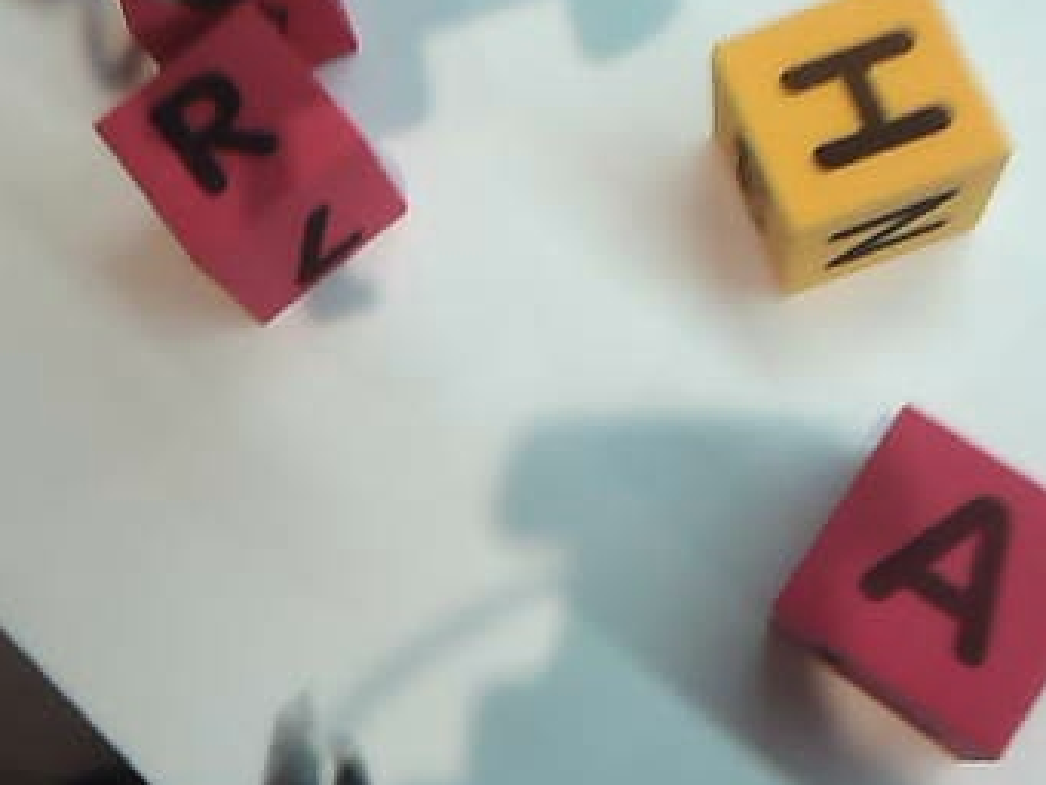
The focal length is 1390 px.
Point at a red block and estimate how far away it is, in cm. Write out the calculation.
Pixel: (949, 578)
Edges: (877, 696), (1018, 473)
Span in the image = √((1018 - 877)² + (696 - 473)²) = 264 px
Real span ≈ 5.3 cm
Depth = focal length · real span / span in the image = 1390 · 5.3 / 264 = 27.9 cm
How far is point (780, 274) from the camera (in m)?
0.346
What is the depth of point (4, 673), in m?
1.130
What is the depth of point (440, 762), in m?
0.334
